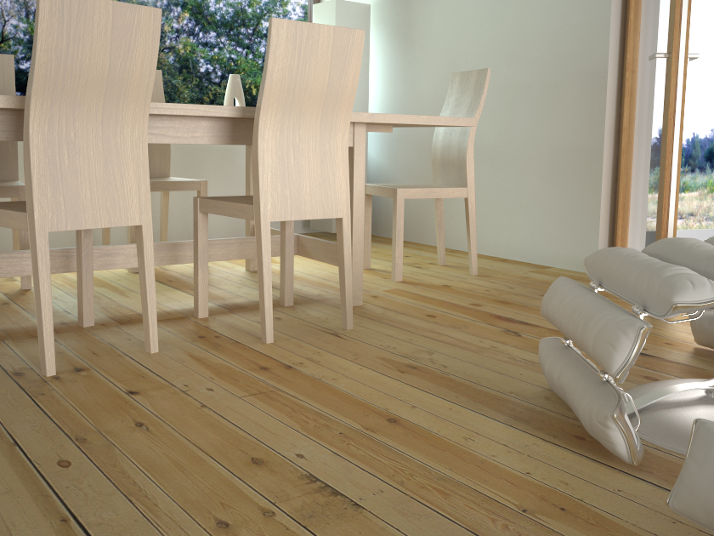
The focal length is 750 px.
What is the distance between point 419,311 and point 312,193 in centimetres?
71

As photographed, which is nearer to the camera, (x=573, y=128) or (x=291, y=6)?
(x=573, y=128)

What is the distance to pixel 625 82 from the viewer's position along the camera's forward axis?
12.0 ft

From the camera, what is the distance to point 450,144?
375cm

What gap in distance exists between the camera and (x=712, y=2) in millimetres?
19683

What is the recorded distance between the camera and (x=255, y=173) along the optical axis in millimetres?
2396

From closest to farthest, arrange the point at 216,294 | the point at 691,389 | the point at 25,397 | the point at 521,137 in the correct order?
the point at 691,389, the point at 25,397, the point at 216,294, the point at 521,137

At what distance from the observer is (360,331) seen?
2610 mm

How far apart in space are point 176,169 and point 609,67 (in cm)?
262

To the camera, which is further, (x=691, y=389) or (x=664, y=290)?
(x=691, y=389)

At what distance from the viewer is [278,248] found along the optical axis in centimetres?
331

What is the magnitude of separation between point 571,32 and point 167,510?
10.7 feet

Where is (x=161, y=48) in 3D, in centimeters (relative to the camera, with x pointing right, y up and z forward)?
(-130, 146, 497)

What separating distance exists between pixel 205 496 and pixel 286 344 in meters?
1.05

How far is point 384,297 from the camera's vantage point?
3183 millimetres

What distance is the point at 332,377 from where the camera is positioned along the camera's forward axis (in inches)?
82.8

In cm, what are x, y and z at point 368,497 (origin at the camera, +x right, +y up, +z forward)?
(2, -42, 141)

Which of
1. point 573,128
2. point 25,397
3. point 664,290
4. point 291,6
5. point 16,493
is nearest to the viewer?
point 16,493

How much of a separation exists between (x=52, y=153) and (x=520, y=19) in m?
2.85

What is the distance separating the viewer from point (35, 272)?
2.06 metres

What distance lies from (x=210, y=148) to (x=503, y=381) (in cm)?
323

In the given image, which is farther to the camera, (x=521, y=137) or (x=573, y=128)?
(x=521, y=137)

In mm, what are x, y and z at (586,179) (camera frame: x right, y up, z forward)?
(1175, 455, 3817)
